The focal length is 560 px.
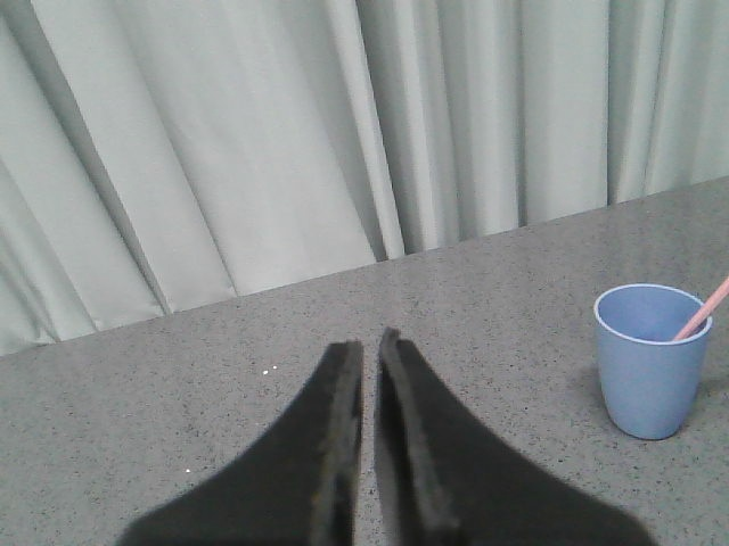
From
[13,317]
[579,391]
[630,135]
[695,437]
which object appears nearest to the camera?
[695,437]

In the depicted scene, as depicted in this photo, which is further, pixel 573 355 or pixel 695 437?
pixel 573 355

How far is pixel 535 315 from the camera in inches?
24.05

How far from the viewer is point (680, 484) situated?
404 millimetres

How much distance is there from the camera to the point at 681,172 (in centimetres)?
84.6

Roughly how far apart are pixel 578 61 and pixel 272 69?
1.289ft

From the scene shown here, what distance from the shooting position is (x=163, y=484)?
487 millimetres

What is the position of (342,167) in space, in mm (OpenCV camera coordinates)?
(-30, -105, 732)

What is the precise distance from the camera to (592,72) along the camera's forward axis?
0.731 m

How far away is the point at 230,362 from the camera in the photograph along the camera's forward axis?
2.061ft

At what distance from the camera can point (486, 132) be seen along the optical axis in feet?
2.447

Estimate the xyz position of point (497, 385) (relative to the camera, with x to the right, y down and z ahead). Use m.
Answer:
(0.123, 0.129, 0.525)

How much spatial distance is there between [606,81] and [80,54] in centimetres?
63.5

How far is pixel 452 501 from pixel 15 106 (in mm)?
677

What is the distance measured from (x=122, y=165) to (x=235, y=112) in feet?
0.464

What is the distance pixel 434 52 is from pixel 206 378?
0.479 meters

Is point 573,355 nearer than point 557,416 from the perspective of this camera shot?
No

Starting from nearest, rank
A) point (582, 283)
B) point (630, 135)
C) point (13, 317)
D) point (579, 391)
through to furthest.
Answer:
point (579, 391) → point (582, 283) → point (13, 317) → point (630, 135)

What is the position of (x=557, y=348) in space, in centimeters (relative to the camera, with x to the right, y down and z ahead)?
(19.1, 10.0, 55.8)

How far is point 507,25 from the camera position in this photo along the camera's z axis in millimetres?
700

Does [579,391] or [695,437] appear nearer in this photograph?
[695,437]

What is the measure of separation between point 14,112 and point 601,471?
655 millimetres

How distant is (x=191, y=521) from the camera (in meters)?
0.058
